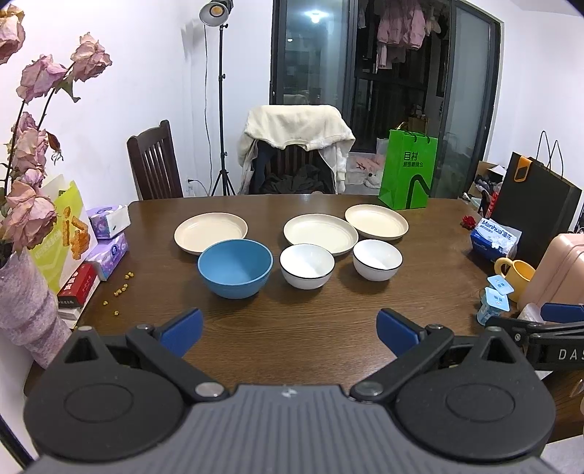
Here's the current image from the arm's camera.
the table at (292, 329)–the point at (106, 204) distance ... 708 mm
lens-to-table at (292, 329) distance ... 485 mm
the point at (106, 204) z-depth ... 733 mm
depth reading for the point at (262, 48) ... 1653 mm
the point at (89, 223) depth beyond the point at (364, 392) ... 465 mm
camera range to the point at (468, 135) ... 2328 mm
